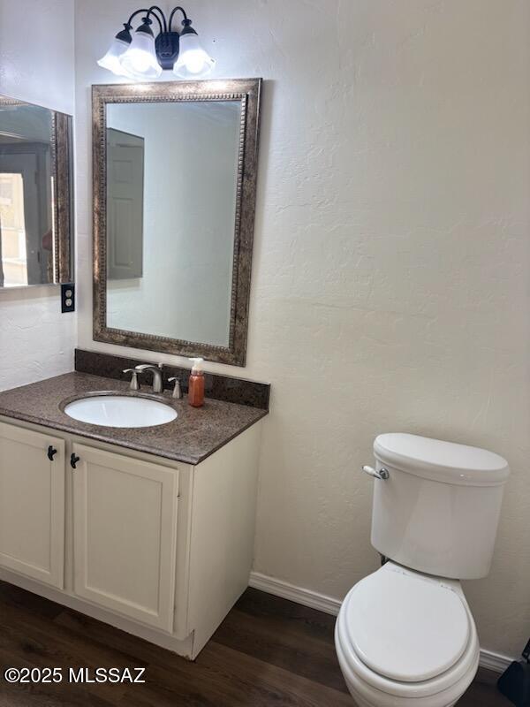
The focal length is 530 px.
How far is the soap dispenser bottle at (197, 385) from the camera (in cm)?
199.0
